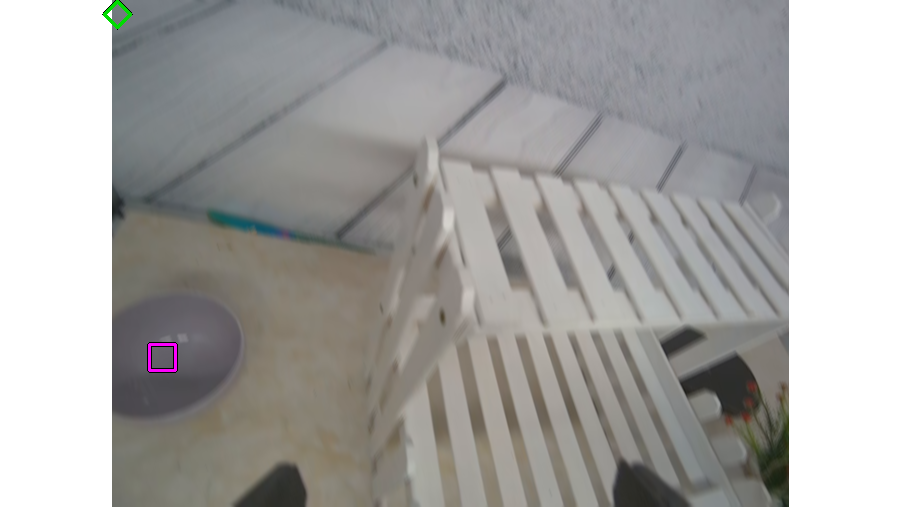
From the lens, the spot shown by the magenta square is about 0.326 m away.
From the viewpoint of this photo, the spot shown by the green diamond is 0.299 m away.
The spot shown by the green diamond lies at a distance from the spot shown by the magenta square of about 0.281 m.
